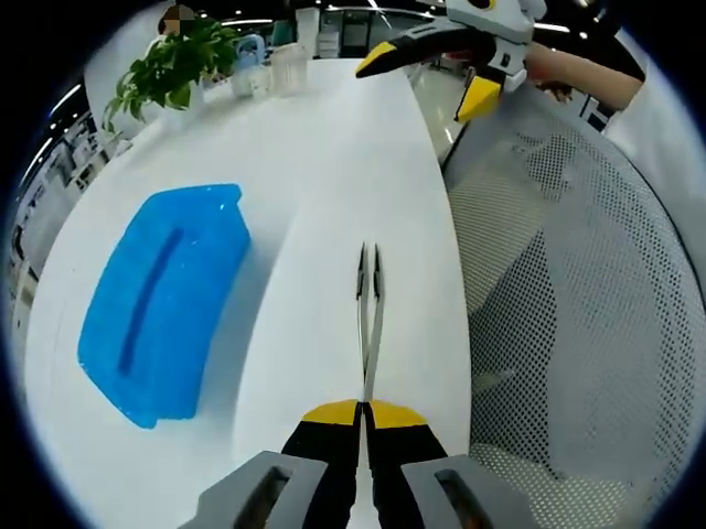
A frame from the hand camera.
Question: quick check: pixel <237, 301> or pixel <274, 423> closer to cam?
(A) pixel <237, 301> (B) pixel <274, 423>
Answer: B

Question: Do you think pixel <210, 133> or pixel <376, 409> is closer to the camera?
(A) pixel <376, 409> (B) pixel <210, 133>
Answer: A

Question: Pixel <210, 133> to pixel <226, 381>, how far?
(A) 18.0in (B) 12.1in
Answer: A

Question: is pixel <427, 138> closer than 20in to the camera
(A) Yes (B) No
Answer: A

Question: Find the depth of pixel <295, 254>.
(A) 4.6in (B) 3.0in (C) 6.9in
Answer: C

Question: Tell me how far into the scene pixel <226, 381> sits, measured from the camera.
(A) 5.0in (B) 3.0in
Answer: A

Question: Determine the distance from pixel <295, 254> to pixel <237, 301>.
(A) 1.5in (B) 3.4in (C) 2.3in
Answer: C

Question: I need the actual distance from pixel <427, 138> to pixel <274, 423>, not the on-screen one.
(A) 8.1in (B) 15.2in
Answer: B

